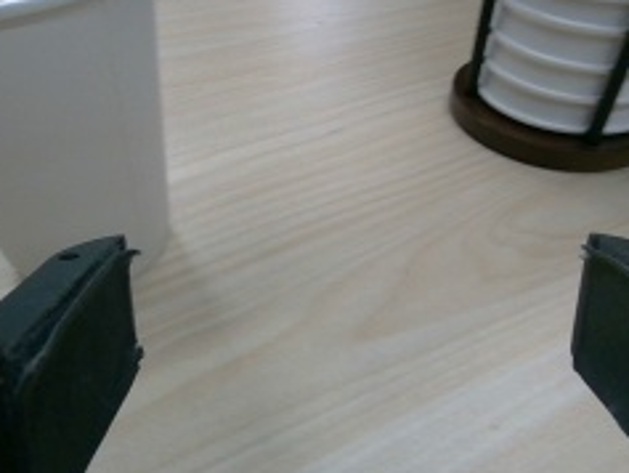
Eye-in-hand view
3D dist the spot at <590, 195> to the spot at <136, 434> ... 208 millimetres
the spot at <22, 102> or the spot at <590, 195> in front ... the spot at <22, 102>
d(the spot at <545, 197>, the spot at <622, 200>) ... 34 millimetres
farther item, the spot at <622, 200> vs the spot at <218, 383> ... the spot at <622, 200>
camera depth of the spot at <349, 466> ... 162 millimetres
